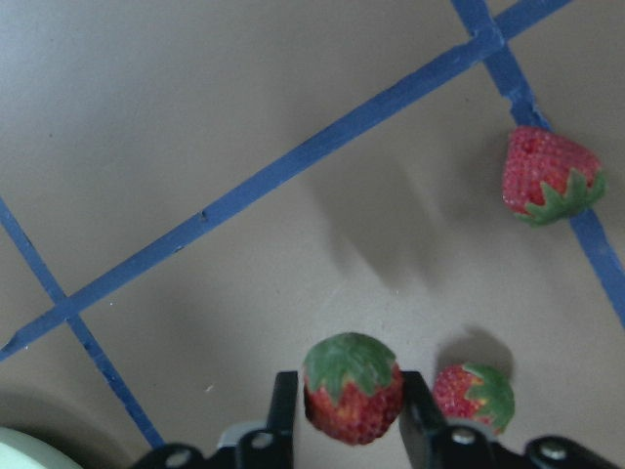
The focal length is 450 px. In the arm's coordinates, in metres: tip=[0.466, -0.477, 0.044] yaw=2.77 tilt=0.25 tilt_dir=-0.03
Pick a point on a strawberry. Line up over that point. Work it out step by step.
Strawberry: at (352, 391)
Spot straight below the gripper: (348, 399)
Offset right in the picture ~ 0.006 m
Offset up in the picture ~ 0.015 m
Picture right, in the arm's axes = (cos(yaw), sin(yaw)) = (cos(2.77), sin(2.77)) = (-0.932, 0.363)
Picture up, in the arm's axes = (-sin(yaw), cos(yaw)) = (-0.363, -0.932)
Move = offset right * picture right + offset up * picture up = 0.006 * (-0.932, 0.363) + 0.015 * (-0.363, -0.932) = (-0.011, -0.012) m
New position = tip + move = (0.466, -0.477) + (-0.011, -0.012) = (0.455, -0.489) m
Distance to move = sqrt((-0.011)**2 + (-0.012)**2) = 0.016 m
Lined up already (within 0.02 m)? 0.016 < 0.02, so yes
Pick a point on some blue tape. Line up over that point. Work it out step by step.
Blue tape: at (322, 148)
Spot straight below the gripper: (348, 399)
Offset right in the picture ~ -0.017 m
Offset up in the picture ~ 0.088 m
Picture right, in the arm's axes = (cos(yaw), sin(yaw)) = (cos(2.77), sin(2.77)) = (-0.932, 0.363)
Picture up, in the arm's axes = (-sin(yaw), cos(yaw)) = (-0.363, -0.932)
Move = offset right * picture right + offset up * picture up = -0.017 * (-0.932, 0.363) + 0.088 * (-0.363, -0.932) = (-0.016, -0.088) m
New position = tip + move = (0.466, -0.477) + (-0.016, -0.088) = (0.450, -0.565) m
Distance to move = sqrt((-0.016)**2 + (-0.088)**2) = 0.089 m
Lined up already (within 0.02 m)? 0.089 >= 0.02, so no
